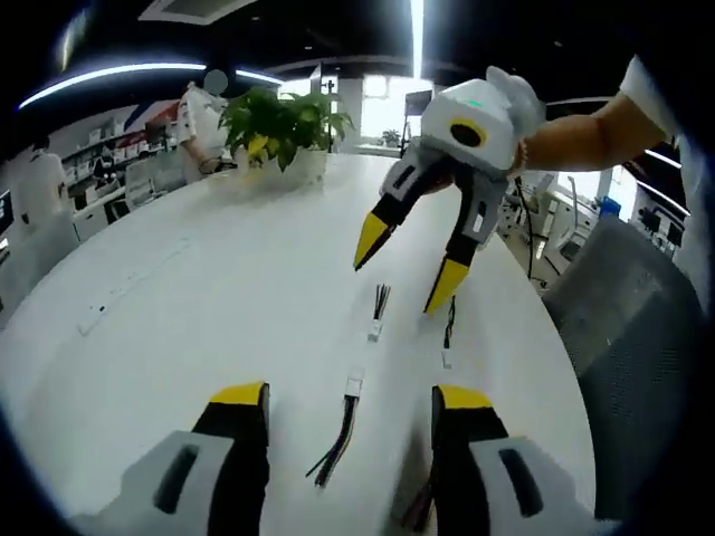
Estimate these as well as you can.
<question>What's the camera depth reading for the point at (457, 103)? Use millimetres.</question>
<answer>It's roughly 109 millimetres from the lens.</answer>
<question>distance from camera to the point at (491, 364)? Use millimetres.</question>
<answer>175 millimetres, roughly.</answer>
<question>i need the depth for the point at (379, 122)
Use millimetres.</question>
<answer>3977 millimetres.</answer>
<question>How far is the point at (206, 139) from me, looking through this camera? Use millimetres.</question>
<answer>The depth is 951 millimetres.</answer>
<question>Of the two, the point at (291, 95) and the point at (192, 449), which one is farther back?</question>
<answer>Farther: the point at (291, 95)</answer>
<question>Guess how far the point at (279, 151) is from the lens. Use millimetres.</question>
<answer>I'd say 502 millimetres.</answer>
